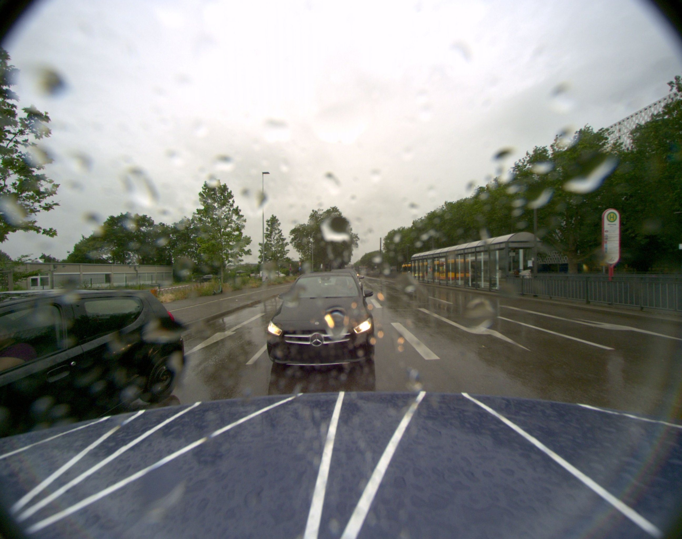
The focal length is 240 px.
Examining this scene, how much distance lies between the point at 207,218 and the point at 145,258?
59475mm

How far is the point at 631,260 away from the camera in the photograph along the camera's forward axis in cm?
3814

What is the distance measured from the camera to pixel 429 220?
2766 inches

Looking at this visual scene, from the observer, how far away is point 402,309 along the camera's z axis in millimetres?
9904

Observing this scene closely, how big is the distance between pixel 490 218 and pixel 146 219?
72.8m

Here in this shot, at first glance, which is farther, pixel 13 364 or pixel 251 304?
pixel 251 304

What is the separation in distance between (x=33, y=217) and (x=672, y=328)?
1780cm

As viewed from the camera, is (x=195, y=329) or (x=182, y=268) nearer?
(x=195, y=329)

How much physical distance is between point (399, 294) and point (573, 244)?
3535 centimetres

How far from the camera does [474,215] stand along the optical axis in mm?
38654

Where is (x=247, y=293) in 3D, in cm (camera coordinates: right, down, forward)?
(-704, 156, 1776)

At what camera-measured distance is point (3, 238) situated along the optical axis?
680 cm

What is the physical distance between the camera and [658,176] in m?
20.1

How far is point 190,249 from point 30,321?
6849cm

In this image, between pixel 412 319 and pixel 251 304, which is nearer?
pixel 412 319

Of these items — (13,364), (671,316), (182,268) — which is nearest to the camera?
(13,364)

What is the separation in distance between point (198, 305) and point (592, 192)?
124 ft

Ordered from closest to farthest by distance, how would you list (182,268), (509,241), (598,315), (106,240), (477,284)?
(598,315)
(509,241)
(477,284)
(106,240)
(182,268)

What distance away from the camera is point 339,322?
3.62 meters

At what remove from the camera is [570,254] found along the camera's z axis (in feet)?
113

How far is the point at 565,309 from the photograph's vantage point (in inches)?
325

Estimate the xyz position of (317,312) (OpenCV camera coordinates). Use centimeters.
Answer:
(-43, 70, 415)

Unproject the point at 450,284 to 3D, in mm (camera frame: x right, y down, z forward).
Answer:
(9305, 1087, 20687)
